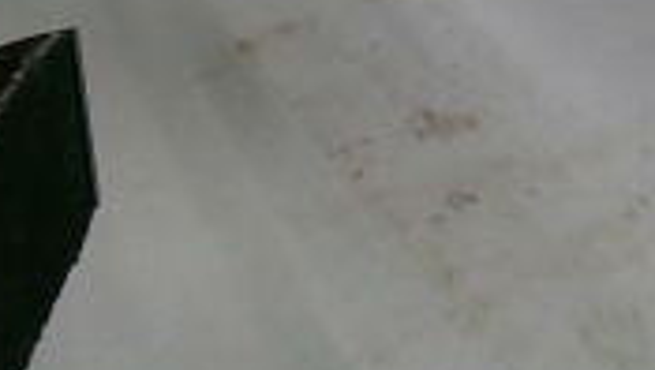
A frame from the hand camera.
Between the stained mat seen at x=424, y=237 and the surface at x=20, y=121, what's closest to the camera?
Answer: Should be the surface at x=20, y=121.
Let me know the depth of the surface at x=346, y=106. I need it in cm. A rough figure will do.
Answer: Somewhere near 26 cm.
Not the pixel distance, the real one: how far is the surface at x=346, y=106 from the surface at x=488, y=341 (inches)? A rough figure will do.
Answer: It comes to 4 in.
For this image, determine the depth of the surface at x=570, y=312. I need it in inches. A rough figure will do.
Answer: It's 8 in away.
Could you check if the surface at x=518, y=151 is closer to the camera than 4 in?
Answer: no
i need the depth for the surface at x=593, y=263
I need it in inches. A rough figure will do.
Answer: About 9 in from the camera.
